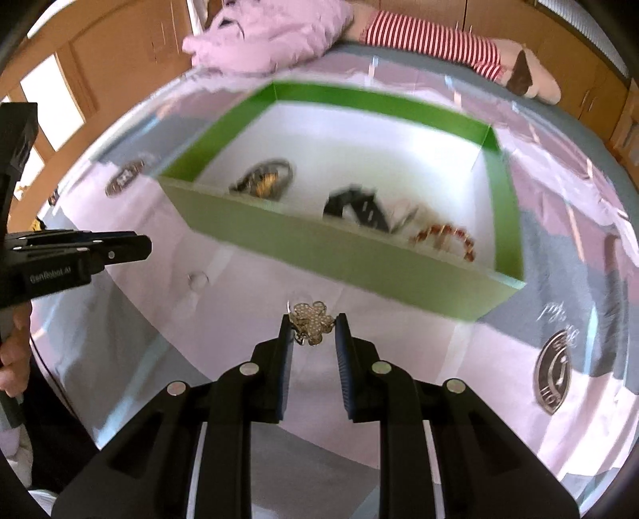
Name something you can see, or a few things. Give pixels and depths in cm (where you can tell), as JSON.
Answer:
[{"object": "flower-shaped rhinestone brooch", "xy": [314, 321], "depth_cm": 11.8}, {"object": "red-striped soft toy", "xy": [431, 43]}, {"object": "open green box", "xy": [319, 243], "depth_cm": 15.0}, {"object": "red-gold bracelet", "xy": [447, 239]}, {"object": "small clear ring", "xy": [198, 279]}]

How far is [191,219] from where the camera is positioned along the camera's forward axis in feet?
0.664

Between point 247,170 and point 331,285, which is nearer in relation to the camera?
point 331,285

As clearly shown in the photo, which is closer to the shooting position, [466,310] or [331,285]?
[466,310]

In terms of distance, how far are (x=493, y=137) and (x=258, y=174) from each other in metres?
0.248

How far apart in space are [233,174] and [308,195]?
97 mm

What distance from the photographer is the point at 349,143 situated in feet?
0.901

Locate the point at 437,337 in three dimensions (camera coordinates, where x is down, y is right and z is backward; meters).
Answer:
(0.058, 0.091, -0.161)

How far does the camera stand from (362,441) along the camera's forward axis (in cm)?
12.9

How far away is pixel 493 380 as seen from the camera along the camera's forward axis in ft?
0.451

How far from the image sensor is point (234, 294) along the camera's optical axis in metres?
0.189

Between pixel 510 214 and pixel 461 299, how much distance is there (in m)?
0.075

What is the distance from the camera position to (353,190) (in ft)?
0.507

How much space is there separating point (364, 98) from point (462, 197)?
6.11 inches

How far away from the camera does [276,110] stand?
28.2 cm

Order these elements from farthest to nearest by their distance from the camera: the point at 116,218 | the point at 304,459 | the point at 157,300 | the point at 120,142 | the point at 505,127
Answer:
the point at 120,142 > the point at 505,127 > the point at 116,218 > the point at 157,300 > the point at 304,459

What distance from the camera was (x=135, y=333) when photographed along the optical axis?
0.172 m

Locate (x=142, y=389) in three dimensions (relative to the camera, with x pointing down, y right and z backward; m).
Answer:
(0.109, -0.145, -0.147)
